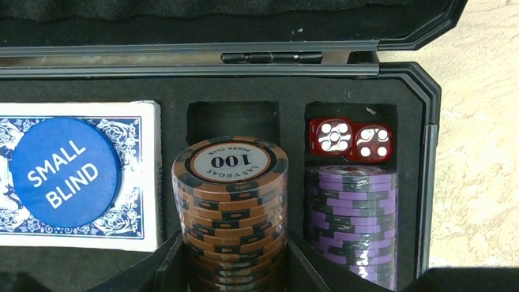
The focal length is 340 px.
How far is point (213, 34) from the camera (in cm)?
14.7
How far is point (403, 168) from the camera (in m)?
0.151
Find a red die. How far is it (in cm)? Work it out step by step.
Position in the image: (331, 132)
Edges: (309, 136), (351, 136)
Apparent size = 351 - 309 = 42 px
Actual size ≈ 1.9 cm
Distance = focal length * actual size / apparent size = 340 * 1.9 / 42 = 15.4 cm
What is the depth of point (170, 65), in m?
0.152
